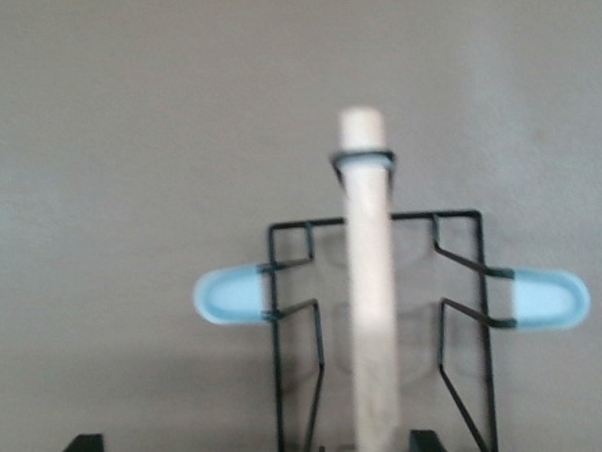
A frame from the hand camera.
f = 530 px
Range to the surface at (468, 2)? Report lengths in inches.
Roughly 13.3 in.

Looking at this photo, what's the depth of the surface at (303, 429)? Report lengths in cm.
Roughly 32.5 cm.

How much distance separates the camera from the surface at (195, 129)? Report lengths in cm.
Roughly 35.9 cm.

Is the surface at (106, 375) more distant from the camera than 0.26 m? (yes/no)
Yes.

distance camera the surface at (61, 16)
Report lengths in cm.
Roughly 38.4 cm.

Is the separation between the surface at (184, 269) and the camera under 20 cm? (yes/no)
No.

